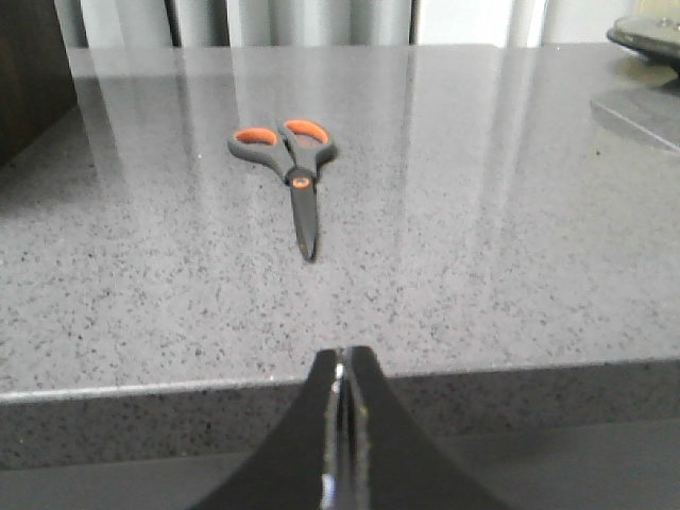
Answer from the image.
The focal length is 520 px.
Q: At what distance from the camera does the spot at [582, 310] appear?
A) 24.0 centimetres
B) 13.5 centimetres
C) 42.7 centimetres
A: A
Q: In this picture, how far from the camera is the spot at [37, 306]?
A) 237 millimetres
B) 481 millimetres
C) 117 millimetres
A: A
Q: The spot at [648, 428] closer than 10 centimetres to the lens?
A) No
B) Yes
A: A
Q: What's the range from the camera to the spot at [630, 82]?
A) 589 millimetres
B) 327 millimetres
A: A
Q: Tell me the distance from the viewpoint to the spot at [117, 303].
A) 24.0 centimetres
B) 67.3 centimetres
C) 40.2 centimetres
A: A
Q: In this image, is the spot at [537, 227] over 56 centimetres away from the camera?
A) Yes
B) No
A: B
